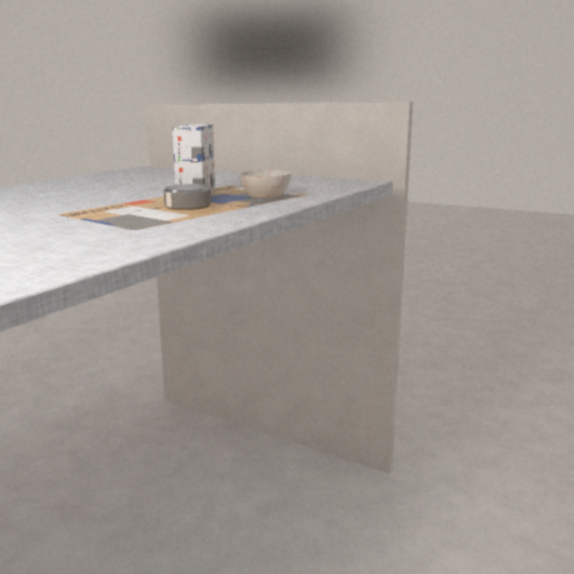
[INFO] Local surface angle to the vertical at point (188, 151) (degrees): 0
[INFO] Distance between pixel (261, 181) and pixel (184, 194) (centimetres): 17.1
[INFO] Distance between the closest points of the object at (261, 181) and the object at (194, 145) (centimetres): 5.3
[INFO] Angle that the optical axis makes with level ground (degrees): 17
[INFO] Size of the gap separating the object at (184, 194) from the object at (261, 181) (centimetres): 8.7
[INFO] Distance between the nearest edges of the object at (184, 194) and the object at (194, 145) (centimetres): 1.1
